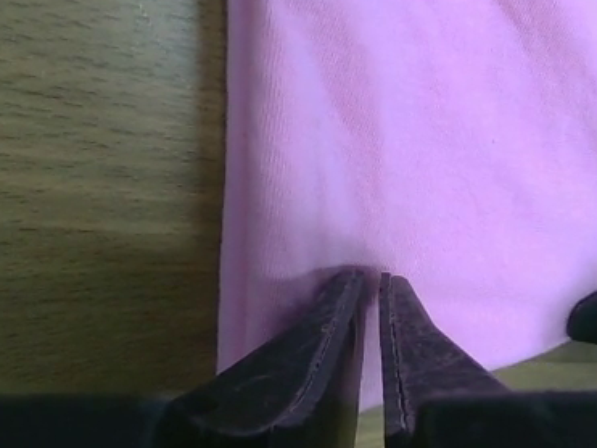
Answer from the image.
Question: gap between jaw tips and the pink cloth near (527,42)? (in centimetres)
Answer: 7.5

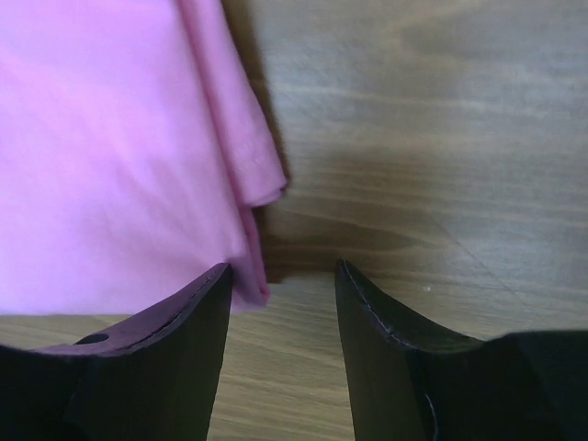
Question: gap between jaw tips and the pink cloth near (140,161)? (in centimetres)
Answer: 7.3

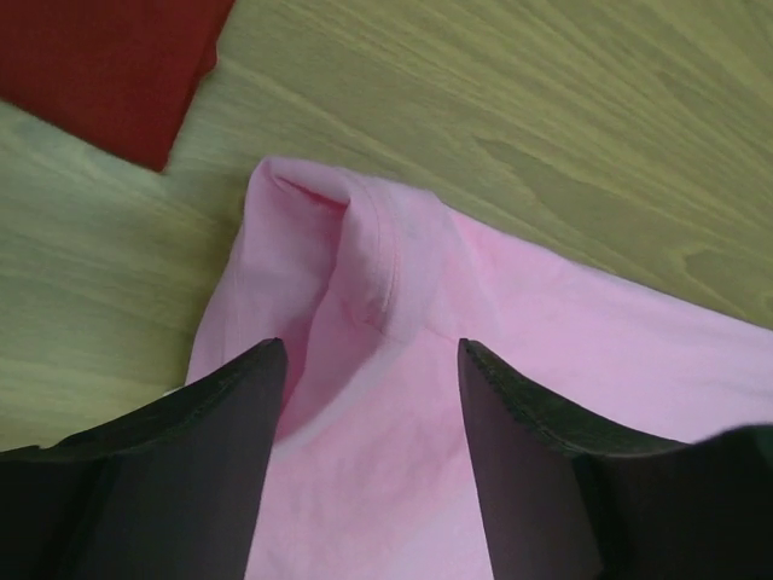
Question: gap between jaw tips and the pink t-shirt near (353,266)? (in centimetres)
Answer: 4.5

